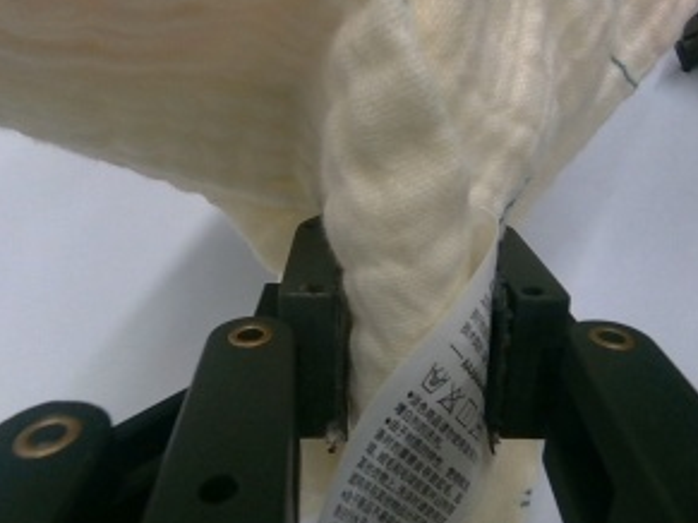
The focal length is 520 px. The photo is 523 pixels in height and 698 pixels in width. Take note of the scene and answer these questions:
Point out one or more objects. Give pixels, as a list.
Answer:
- printed care label [423,425]

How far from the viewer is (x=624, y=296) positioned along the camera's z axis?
0.544 feet

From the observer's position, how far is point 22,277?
163mm

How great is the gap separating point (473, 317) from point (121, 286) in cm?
12.2

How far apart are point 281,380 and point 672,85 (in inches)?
8.04

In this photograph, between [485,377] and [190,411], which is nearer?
[190,411]

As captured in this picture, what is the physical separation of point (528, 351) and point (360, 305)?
0.03 metres

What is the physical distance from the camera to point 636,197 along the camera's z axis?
0.588 ft

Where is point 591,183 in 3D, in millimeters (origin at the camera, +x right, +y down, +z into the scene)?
(86, -27, 181)

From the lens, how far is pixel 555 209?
0.18 m

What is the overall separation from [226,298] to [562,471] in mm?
113

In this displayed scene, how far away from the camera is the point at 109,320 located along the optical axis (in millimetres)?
159

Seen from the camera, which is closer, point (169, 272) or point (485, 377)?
point (485, 377)

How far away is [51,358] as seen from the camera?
0.15 meters

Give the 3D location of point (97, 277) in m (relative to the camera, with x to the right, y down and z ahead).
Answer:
(-0.078, 0.005, 0.164)

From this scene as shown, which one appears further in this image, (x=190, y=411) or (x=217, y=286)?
(x=217, y=286)

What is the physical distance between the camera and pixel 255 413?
0.204 ft

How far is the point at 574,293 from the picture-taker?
0.17m
